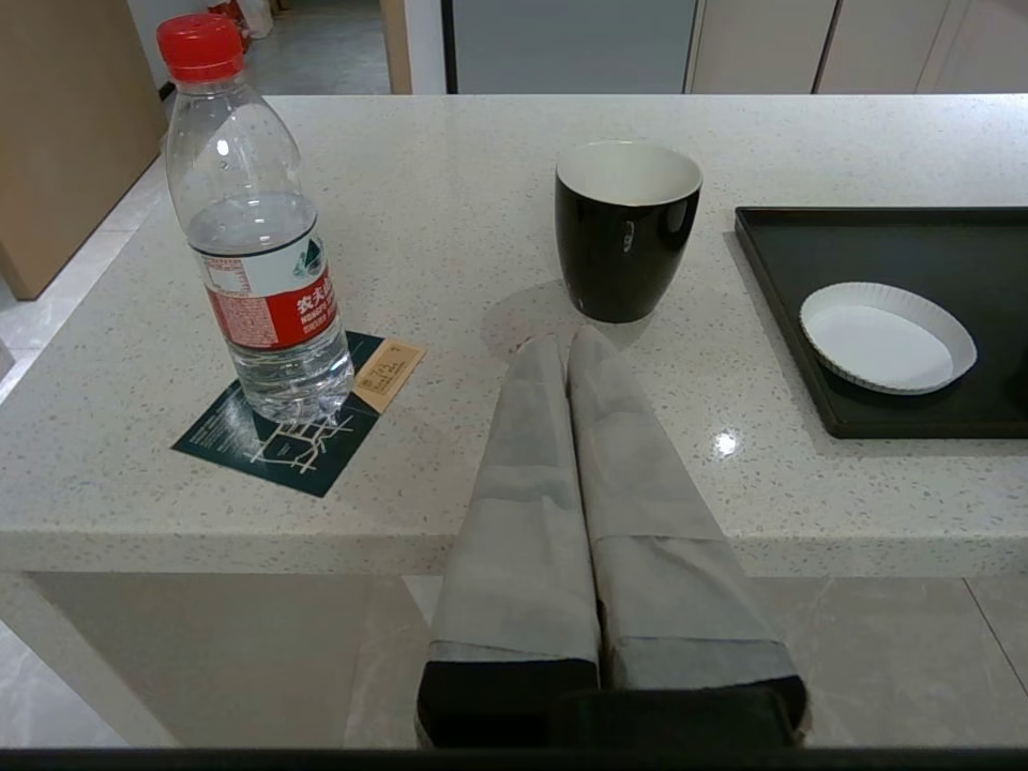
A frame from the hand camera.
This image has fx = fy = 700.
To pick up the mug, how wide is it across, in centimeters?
The width across the mug works out to 8.3 cm.
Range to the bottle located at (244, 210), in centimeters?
The depth at the bottle located at (244, 210) is 31.6 cm.
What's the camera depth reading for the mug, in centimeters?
The mug lies at roughly 48.2 cm from the camera.
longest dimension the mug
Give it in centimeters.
The object referred to as the mug is roughly 12.3 cm long.
